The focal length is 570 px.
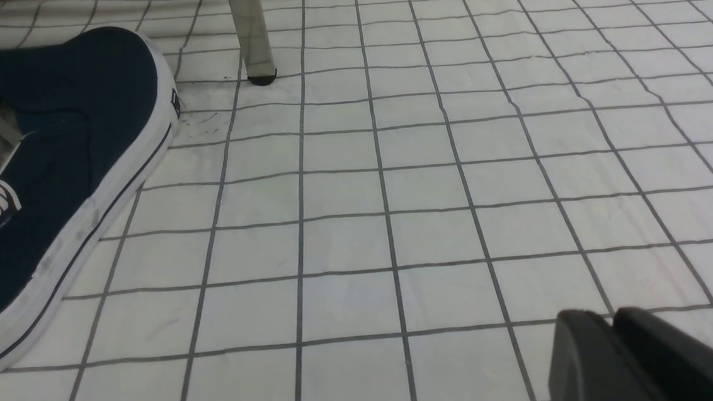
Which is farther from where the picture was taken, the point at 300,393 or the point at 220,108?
the point at 220,108

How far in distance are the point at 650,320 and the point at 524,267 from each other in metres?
0.191

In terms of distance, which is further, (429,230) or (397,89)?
(397,89)

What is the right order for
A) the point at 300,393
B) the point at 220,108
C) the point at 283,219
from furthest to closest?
the point at 220,108, the point at 283,219, the point at 300,393

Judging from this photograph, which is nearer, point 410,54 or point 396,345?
point 396,345

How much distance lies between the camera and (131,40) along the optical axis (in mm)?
390

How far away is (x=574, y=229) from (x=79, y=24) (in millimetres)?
457

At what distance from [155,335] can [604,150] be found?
27.5 centimetres

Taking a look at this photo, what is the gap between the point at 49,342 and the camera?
0.274 metres

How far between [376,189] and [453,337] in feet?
0.361

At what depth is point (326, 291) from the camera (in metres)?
0.284

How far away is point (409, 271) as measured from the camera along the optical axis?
289 mm

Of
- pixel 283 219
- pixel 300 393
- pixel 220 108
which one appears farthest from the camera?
pixel 220 108

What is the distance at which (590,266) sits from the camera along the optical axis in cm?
28.3

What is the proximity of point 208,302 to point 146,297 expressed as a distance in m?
0.032

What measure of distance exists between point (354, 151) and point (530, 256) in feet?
0.434

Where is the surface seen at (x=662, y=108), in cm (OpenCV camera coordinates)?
(20.2, -6.1, 37.5)

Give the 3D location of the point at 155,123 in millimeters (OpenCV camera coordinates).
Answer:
(-125, -48, 362)

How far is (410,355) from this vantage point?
253mm

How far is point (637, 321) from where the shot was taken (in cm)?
9.8

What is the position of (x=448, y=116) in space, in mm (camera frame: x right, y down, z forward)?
(62, -56, 386)

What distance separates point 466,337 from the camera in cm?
25.8

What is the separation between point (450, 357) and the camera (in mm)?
251
